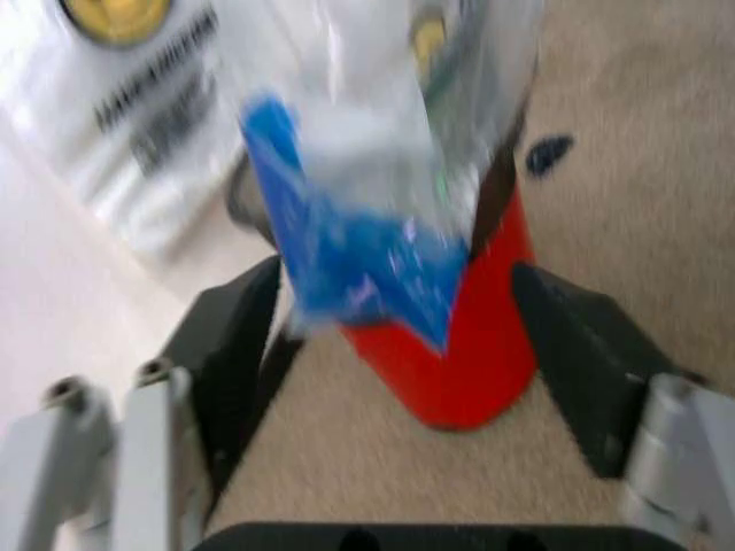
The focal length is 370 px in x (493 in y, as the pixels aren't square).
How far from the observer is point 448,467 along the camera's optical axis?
369mm

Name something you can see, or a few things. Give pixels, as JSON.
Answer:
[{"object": "garbage bag", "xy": [357, 240]}]

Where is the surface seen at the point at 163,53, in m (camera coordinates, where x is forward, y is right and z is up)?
(0.437, -0.240, 0.201)

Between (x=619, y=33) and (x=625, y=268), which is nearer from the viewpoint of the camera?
(x=625, y=268)

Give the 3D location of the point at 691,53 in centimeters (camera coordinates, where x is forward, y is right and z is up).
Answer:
(46.6, 41.0, 21.3)

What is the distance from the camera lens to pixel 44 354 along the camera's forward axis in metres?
0.398

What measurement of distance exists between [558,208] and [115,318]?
0.547 meters

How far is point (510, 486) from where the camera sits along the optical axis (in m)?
0.328

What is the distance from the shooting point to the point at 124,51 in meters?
0.408

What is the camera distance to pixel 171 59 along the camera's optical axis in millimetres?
443

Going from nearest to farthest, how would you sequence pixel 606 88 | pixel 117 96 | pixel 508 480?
pixel 508 480 < pixel 117 96 < pixel 606 88

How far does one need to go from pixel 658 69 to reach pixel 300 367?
23.16 inches

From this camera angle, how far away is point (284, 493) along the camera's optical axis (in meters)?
0.473

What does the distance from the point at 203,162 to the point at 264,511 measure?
1.126 ft

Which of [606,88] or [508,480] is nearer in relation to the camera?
[508,480]

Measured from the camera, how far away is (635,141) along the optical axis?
44.7 cm

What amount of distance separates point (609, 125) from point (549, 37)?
26.8 cm

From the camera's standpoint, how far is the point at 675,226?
36.6 centimetres
